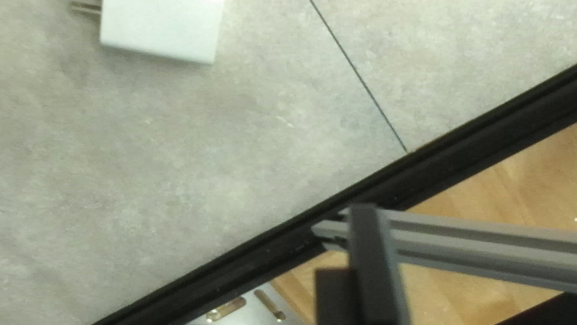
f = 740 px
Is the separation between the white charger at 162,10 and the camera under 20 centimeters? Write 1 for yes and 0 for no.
0
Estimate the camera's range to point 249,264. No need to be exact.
42 centimeters.
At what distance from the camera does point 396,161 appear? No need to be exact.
41 centimeters.
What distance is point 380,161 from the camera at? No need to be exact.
41 centimeters.
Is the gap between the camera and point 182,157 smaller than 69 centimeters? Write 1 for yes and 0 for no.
1
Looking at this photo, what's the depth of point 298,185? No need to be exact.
41 centimeters.
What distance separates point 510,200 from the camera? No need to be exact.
42 centimeters.
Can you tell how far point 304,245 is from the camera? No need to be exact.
41 centimeters.
